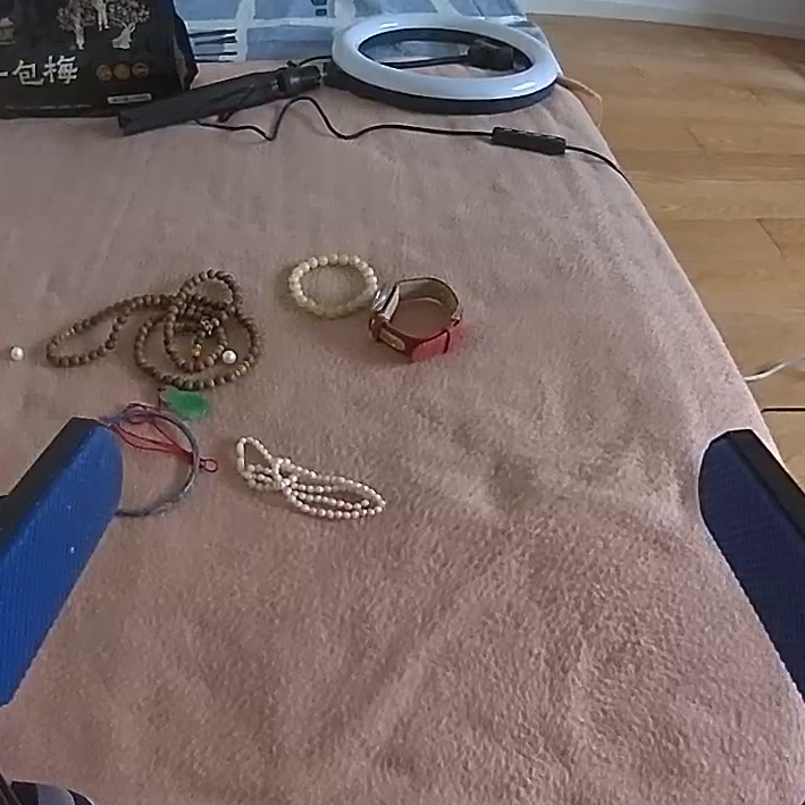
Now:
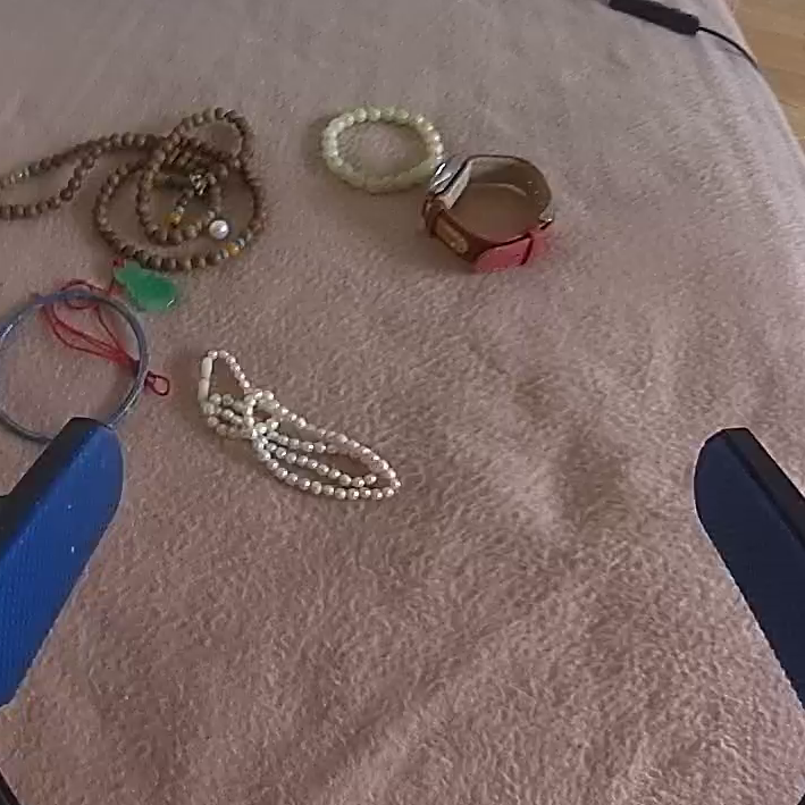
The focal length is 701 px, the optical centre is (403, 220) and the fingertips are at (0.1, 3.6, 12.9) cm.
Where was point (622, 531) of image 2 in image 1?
[539, 511]
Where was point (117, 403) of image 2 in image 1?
[181, 482]
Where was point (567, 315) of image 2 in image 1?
[480, 381]
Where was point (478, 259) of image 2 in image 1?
[413, 352]
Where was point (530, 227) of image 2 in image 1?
[446, 325]
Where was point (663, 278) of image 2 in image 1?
[546, 346]
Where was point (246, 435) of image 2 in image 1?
[277, 488]
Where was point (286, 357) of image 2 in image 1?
[293, 435]
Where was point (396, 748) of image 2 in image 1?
[415, 669]
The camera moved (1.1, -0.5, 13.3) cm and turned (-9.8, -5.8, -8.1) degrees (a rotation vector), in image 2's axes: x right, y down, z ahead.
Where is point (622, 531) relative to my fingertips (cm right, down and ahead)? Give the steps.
In image 1: (539, 511)
Lens distortion: large, but it mostly cancels out here
With the camera's turn undone = (539, 511) rotated by (9.8, 5.8, 8.1) degrees = (571, 404)
Parallax in y = 404 - 531 = -127 px
Pixels from centre = 404 - 220 = 184 px
Depth = (focal length · move down - pixels from centre · move ahead) / parallax = (701 · (-0.5) - 184 · 13.3) / (-127) = (-350.5 - 2447.2) / (-127) = -2797.7 / (-127) = 22.0 cm
Right of the camera ≈ 7.7 cm
Down from the camera ≈ 10.9 cm
Offset = (right, down, depth) - fingertips = (7.7, 10.9, 22.0) - (0.1, 3.6, 12.9) = (7.6, 7.3, 9.1) cm
If I closed now, would that point be between the fingertips? no
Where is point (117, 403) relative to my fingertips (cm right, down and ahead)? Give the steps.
In image 1: (181, 482)
Lens distortion: large, but it mostly cancels out here
With the camera's turn undone = (181, 482) rotated by (9.8, 5.8, 8.1) degrees = (241, 321)
Parallax in x = 241 - 117 = 124 px
Pixels from centre = 241 - 403 = -162 px
Depth = (focal length · move right - pixels from centre · move ahead) / parallax = (701 · 1.1 - (-162) · 13.3) / 124 = (771.1 - (-2154.6)) / 124 = 2925.7 / 124 = 23.6 cm
Right of the camera ≈ -10.5 cm
Down from the camera ≈ 6.7 cm
Offset = (right, down, depth) - fingertips = (-10.5, 6.7, 23.6) - (0.1, 3.6, 12.9) = (-10.6, 3.1, 10.7) cm
If I closed now, would that point be between the fingertips? no
